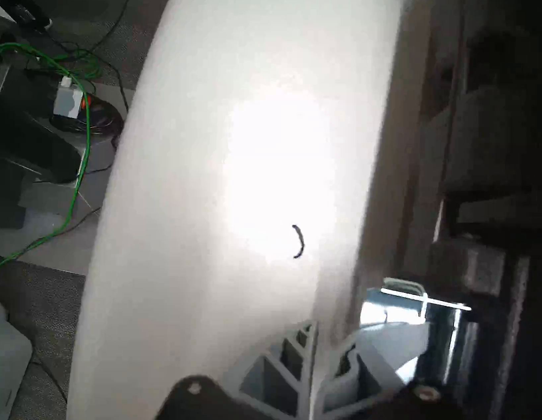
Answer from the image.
the depth at the spot at <523, 378>? Round it.
Answer:
0.06 metres.
is the spot at <347, 11> more distant from the lens than the spot at <458, 124>
Answer:
Yes.
Looking at this photo, would you say the spot at <116, 128> is nearer to the camera than the spot at <164, 75>?
Answer:
No.
Which has more distance from the camera: the spot at <373, 68> or the spot at <102, 93>?
Answer:
The spot at <102, 93>.
